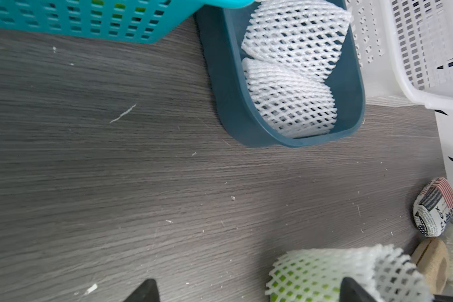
Taking the teal basket located at (131, 7) as the fixed target, in which direction, right or left, must the dark blue tray located at (222, 24) travel within the frame?
Left.

Which vertical direction in the image takes the gripper toward the teal basket located at (131, 7), down or up?
Up.

